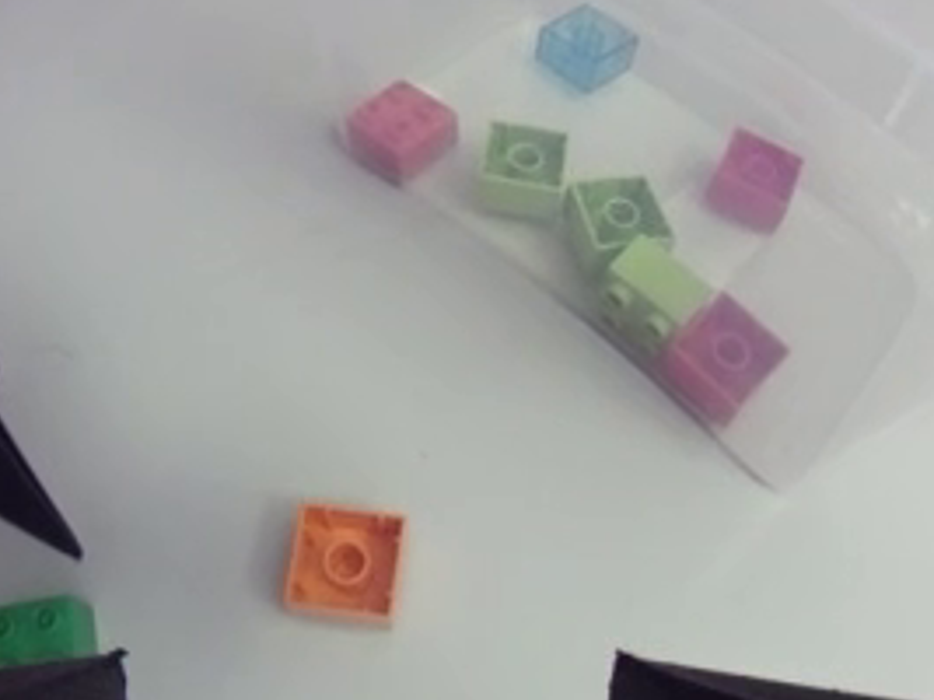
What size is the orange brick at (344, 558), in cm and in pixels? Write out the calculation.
True span ≈ 3.4 cm
Edge pixels: (336, 618), (352, 507)
Apparent span = sqrt((352 - 336)^2 + (618 - 507)^2) = 112 px
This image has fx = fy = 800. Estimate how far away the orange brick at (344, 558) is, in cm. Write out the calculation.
Depth = focal length * true span / apparent span = 800 * 3.4 / 112 = 24.3 cm
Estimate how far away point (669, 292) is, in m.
0.221
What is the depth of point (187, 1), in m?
0.361
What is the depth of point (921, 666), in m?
0.226
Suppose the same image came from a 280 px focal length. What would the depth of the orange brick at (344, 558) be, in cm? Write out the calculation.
Depth = focal length * true span / apparent span = 280 * 3.4 / 112 = 8.5 cm
